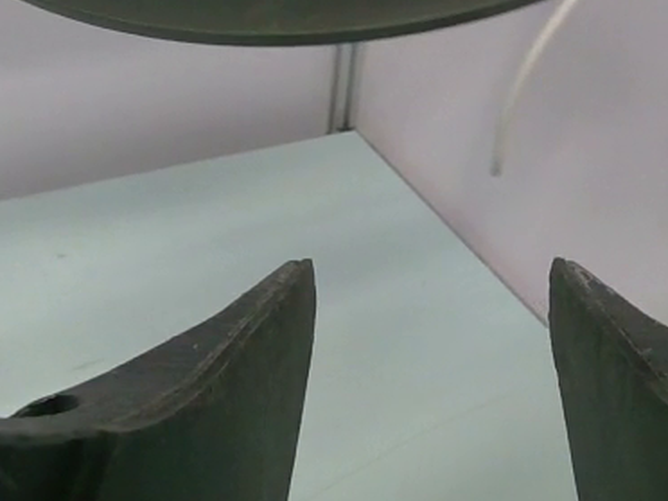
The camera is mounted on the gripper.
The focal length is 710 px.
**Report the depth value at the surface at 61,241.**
about 720 mm

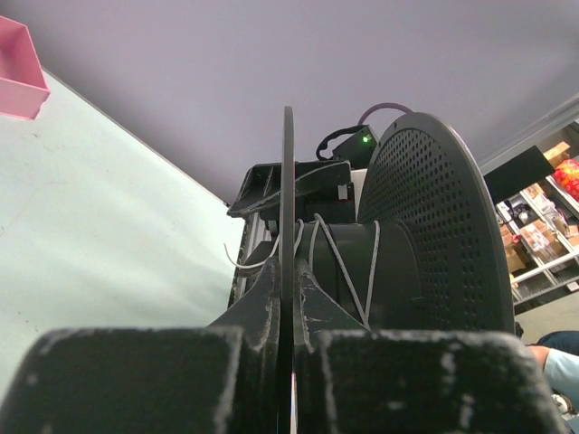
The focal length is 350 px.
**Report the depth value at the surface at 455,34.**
about 702 mm

